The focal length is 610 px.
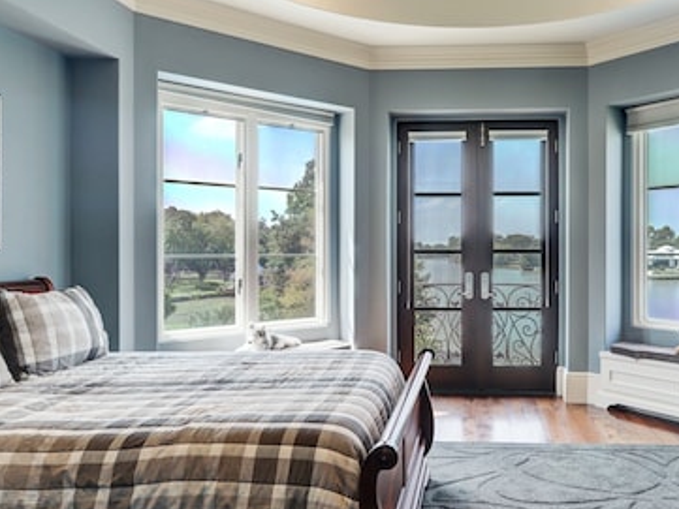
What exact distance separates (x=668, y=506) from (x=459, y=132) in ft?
11.1

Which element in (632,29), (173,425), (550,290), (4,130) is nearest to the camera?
(173,425)

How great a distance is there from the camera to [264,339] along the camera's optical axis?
4.43 metres

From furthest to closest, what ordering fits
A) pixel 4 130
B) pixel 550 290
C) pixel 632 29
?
pixel 550 290, pixel 632 29, pixel 4 130

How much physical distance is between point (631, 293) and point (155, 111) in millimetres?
3756

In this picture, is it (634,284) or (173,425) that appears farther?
(634,284)

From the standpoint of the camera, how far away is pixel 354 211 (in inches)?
200

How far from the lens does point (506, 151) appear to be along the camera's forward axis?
515 cm

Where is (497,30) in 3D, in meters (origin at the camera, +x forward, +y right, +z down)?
(4.42, 1.17, -1.66)

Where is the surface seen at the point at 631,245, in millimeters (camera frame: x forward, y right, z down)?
(4672, 2360, -75)

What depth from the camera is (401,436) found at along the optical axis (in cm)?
205

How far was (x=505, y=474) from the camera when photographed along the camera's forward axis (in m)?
3.30

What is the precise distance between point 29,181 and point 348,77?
243 centimetres

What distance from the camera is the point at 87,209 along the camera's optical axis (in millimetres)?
4025

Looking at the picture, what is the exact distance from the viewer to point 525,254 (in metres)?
5.11

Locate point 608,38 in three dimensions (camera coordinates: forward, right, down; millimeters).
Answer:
(4483, 2083, -1683)

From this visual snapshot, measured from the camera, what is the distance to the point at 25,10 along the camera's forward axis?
3.28 m

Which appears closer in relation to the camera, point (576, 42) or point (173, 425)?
point (173, 425)

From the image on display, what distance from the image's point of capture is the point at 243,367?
2.90m

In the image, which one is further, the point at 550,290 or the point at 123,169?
the point at 550,290

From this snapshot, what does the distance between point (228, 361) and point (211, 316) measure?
1642mm

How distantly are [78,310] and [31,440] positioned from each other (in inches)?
55.3

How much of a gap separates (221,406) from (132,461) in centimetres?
38
